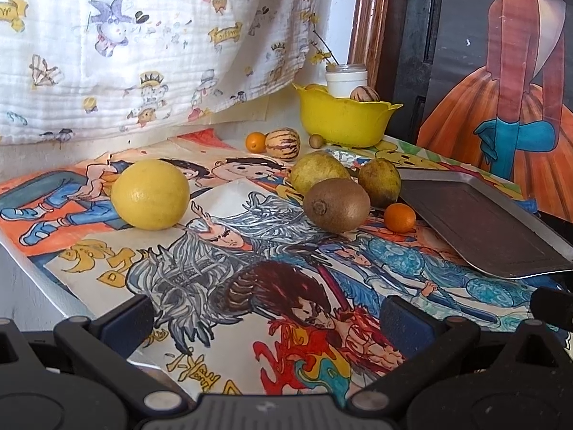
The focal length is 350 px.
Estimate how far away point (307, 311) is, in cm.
19.4
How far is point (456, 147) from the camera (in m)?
0.90
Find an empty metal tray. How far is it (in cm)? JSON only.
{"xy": [483, 229], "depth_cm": 37.5}
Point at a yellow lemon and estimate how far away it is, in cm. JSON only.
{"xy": [151, 194], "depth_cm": 25.4}
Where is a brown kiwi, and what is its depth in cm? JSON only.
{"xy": [335, 204], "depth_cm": 30.4}
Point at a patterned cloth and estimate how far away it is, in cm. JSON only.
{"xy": [96, 5], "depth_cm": 27.4}
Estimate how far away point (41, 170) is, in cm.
32.6
